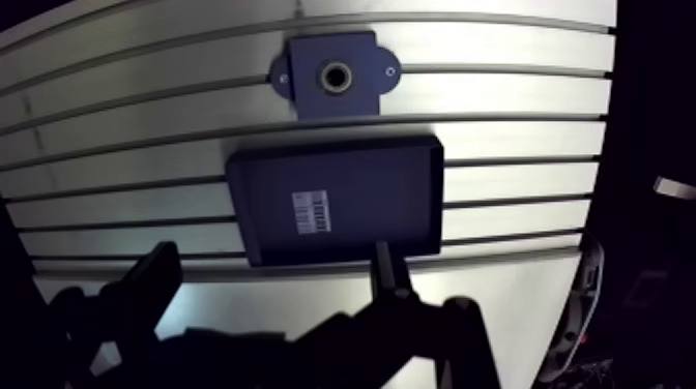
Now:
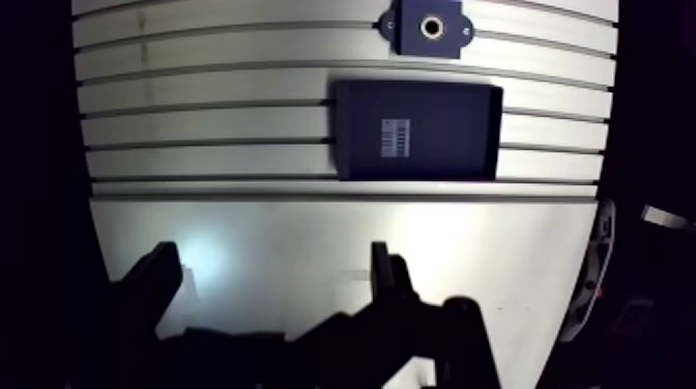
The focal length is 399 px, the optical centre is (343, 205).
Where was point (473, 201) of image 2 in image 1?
[419, 269]
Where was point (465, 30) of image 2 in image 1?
[389, 70]
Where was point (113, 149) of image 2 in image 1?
[40, 231]
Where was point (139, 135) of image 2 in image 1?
[57, 218]
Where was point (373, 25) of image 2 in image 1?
[265, 78]
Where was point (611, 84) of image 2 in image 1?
[604, 111]
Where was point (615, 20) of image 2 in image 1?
[612, 24]
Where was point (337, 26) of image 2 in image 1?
[223, 86]
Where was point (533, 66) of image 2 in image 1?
[491, 103]
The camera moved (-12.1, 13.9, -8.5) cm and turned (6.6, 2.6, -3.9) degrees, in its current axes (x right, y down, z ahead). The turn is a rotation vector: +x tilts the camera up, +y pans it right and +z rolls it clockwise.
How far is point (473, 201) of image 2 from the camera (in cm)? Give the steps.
In image 1: (419, 269)
Lens distortion: small
Corrected for the turn = (419, 269) rotated by (-6.6, -2.6, 3.9) degrees = (396, 321)
Shift in y = 321 − 201 = 120 px
Pixels from centre = 321 − 205 = 116 px
Depth = (focal length × move down − pixels from centre × move ahead) ÷ shift = (399 × 13.9 − 116 × (-8.5)) ÷ 120 = (5546.1 − (-986)) ÷ 120 = 6532.1 ÷ 120 = 54.4 cm
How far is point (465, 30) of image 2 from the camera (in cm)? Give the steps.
In image 1: (389, 70)
Lens distortion: too large to triangulate
Depth by eye ≈ 44.6 cm
